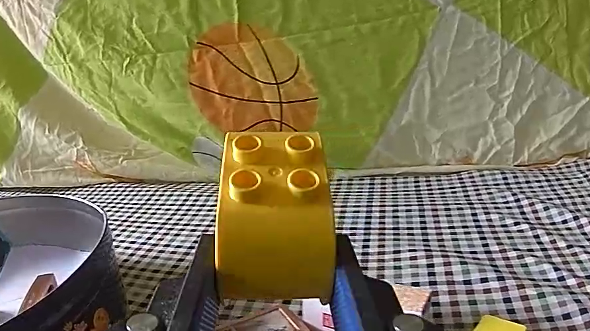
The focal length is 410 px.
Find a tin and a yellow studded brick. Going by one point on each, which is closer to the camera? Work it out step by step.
Tin: at (68, 280), depth ≈ 20.8 cm
Yellow studded brick: at (275, 221), depth ≈ 10.5 cm
Comparison: 10.5 < 20.8
Answer: yellow studded brick
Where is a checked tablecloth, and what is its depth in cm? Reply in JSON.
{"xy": [564, 280], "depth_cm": 24.4}
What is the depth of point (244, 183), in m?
0.113
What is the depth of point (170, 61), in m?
0.490
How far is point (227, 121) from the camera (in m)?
0.503
